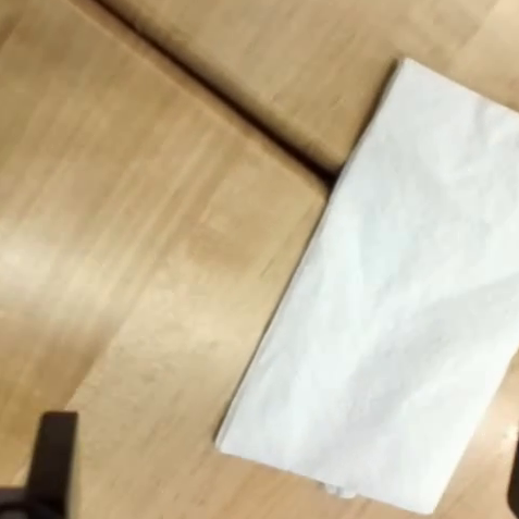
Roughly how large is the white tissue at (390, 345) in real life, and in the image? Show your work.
Real span ≈ 14.7 cm
Endpoints: (324, 483), (506, 108)
Apparent span = √((506 − 324)² + (483 − 108)²) = 417 px
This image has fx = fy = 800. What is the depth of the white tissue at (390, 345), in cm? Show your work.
Depth = focal length × real span ÷ apparent span = 800 × 14.7 ÷ 417 = 28.2 cm
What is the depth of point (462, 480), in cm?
33.9
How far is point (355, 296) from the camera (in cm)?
28.3
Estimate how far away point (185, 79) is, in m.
0.241
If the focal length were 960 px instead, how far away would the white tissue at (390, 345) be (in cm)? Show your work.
Depth = focal length × real span ÷ apparent span = 960 × 14.7 ÷ 417 = 33.8 cm
